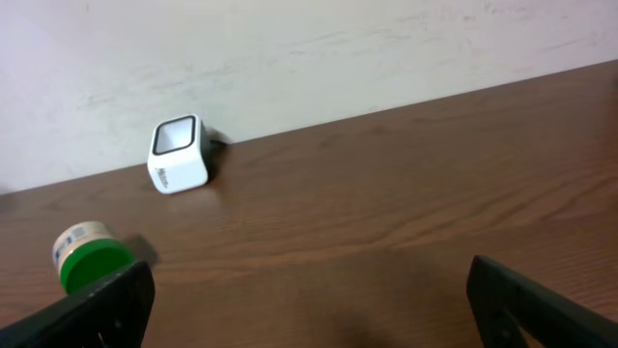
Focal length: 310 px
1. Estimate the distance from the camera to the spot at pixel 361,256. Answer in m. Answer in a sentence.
It's roughly 0.315 m from the lens.
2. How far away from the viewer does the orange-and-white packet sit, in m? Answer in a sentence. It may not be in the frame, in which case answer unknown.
unknown
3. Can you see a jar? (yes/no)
yes
